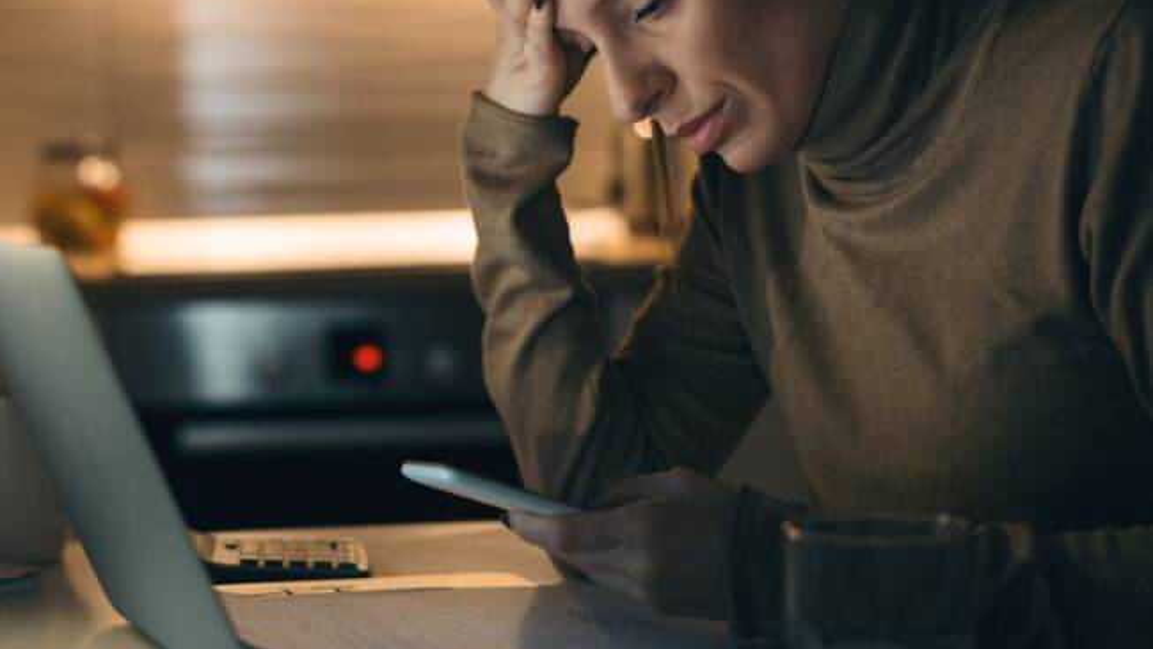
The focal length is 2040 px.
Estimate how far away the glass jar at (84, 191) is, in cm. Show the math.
Endpoints: (78, 139), (78, 256)
True size ≈ 18.0 cm
Size in pixels = 256 − 139 = 117 px
Depth = focal length × true size / size in pixels = 2040 × 18.0 / 117 = 313.8 cm
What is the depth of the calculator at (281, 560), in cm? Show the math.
Endpoints: (198, 557), (368, 557)
True size ≈ 10.2 cm
Size in pixels = 368 − 198 = 170 px
Depth = focal length × true size / size in pixels = 2040 × 10.2 / 170 = 122.4 cm
